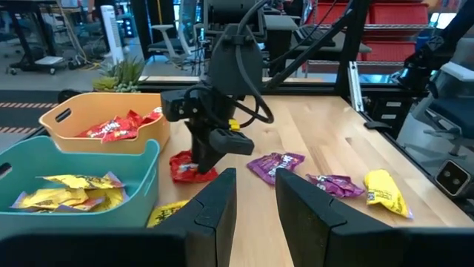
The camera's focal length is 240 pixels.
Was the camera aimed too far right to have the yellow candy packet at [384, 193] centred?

no

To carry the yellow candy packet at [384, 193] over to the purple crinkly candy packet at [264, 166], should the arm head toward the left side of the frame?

yes

